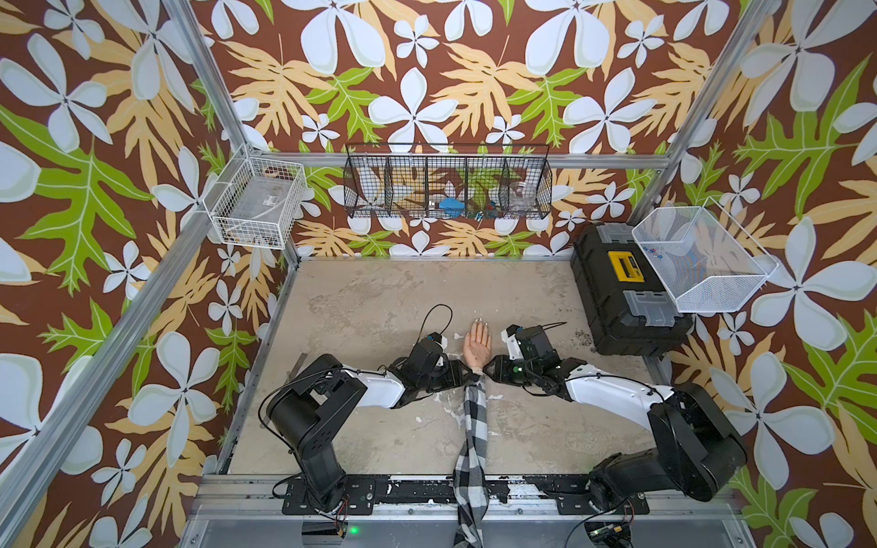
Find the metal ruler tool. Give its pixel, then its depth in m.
(292, 375), 0.950 m
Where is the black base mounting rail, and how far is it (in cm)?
(336, 495), 65.8 cm
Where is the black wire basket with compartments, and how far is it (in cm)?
(416, 181), 100.2 cm
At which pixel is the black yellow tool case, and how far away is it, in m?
(629, 310), 0.869 m
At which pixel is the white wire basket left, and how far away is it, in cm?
(255, 202), 86.9 cm
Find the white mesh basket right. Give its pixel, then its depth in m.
(703, 260), 0.845 m
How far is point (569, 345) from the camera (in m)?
1.005
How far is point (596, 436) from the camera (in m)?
0.844
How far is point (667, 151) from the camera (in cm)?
94.6
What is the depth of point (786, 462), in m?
0.636
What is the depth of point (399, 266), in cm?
121.1
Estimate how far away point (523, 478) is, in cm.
78.8
